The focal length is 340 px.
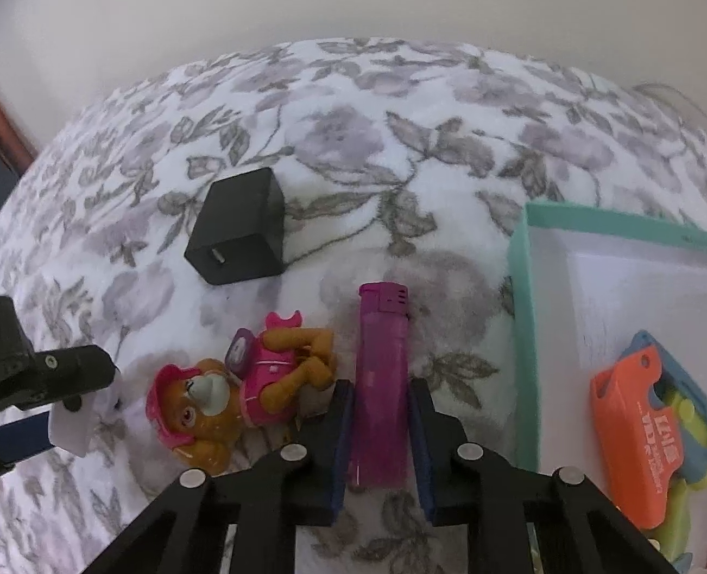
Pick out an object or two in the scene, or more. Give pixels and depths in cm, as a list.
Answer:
- floral blanket (371, 97): 22.2 cm
- purple lighter (379, 380): 11.8 cm

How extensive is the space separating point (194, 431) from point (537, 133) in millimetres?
249

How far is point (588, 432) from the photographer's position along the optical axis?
9.9 cm

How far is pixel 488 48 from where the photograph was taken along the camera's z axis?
252 millimetres

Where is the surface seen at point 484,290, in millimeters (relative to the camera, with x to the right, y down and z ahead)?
(57, 1, 139)

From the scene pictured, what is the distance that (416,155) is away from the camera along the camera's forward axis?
7.21 inches

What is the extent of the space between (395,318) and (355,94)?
0.620ft

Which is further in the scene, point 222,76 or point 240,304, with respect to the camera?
point 222,76

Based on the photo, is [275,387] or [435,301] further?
[435,301]

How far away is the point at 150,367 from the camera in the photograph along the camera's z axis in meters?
0.15

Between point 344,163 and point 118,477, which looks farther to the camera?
point 344,163

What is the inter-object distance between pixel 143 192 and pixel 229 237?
0.15 metres

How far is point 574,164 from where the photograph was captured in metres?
0.16

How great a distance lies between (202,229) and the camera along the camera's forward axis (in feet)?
0.48

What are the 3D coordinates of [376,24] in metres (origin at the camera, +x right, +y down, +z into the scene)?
(0.019, -0.298, 0.291)

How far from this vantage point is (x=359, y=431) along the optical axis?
0.11 m

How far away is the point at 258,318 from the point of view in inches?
5.91

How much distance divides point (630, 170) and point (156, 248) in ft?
1.04
